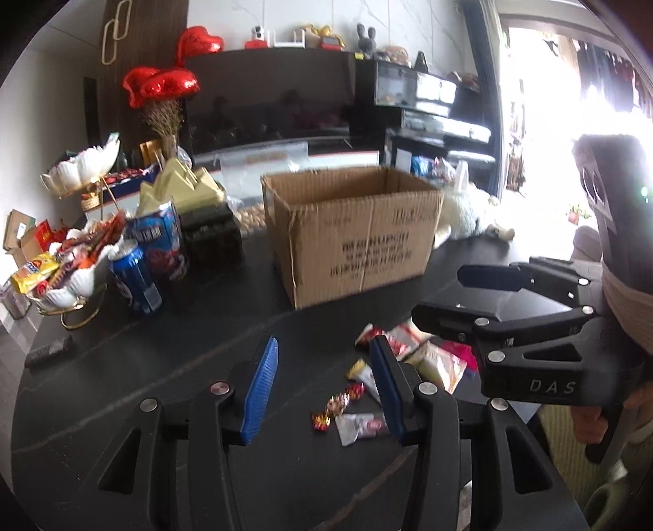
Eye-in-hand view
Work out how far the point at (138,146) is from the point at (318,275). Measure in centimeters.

My estimate is 168.2 centimeters.

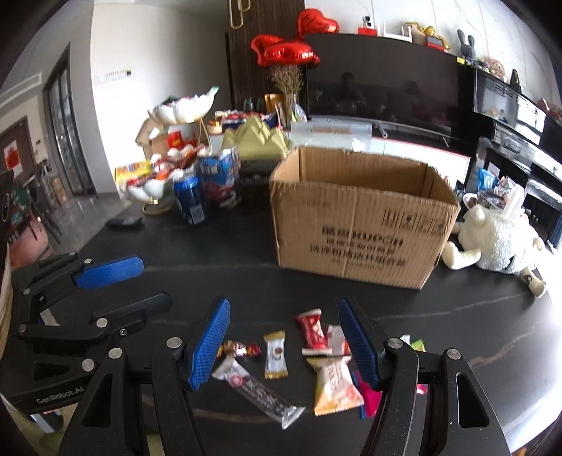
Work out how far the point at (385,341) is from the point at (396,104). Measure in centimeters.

My estimate is 173.5 centimeters.

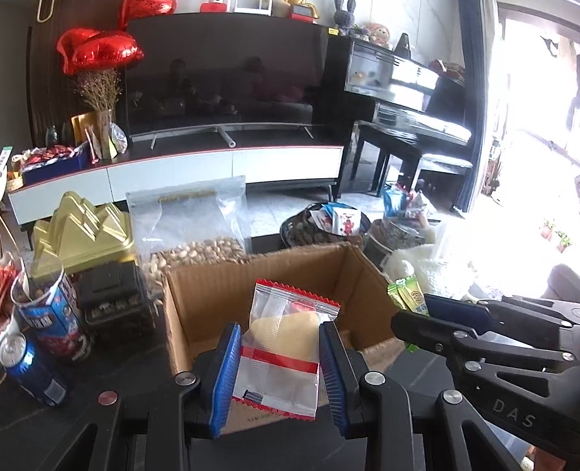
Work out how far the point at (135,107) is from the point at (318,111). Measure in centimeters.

My estimate is 114.5 centimeters.

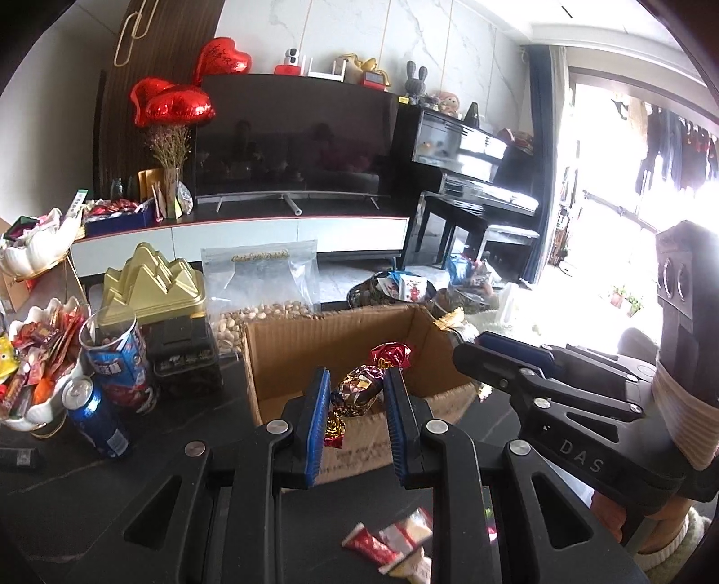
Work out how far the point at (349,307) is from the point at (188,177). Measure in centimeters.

My estimate is 125.2 centimeters.

